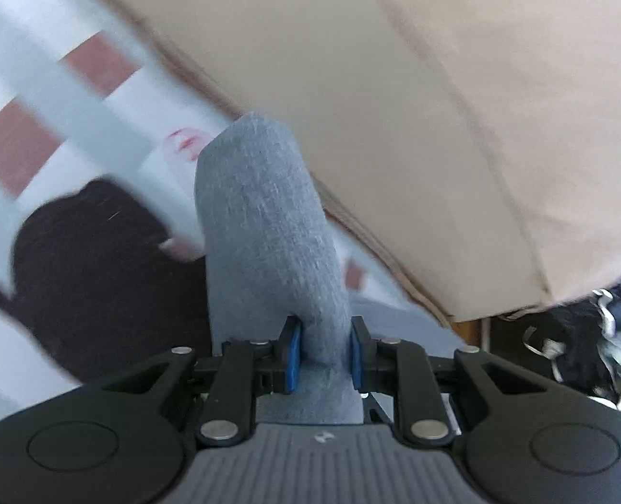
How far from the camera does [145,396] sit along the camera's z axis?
0.07 metres

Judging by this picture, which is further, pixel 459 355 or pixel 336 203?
pixel 336 203

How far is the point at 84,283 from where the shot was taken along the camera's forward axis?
24.4 cm

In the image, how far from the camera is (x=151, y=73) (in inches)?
13.20

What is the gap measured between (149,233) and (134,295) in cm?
6.0

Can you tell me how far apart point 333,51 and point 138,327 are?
0.31m

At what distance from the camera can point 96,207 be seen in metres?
0.27

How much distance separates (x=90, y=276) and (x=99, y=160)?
11.1cm

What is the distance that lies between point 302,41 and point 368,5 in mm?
75

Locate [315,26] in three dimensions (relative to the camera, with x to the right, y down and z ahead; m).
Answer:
(0.002, -0.214, 0.289)

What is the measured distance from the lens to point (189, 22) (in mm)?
300

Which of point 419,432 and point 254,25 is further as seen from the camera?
point 254,25

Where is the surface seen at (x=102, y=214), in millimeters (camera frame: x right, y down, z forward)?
(-181, -33, 273)

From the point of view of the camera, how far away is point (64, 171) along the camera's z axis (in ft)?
0.82

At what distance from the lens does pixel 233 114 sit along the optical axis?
1.247ft

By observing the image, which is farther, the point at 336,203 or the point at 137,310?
the point at 336,203

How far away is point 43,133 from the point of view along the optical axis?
23.8 centimetres

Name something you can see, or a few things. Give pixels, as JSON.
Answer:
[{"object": "checked bedspread", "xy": [30, 90]}, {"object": "dark maroon garment", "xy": [102, 282]}, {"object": "large beige cushion", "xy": [486, 114]}, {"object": "grey knit garment", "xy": [260, 215]}]
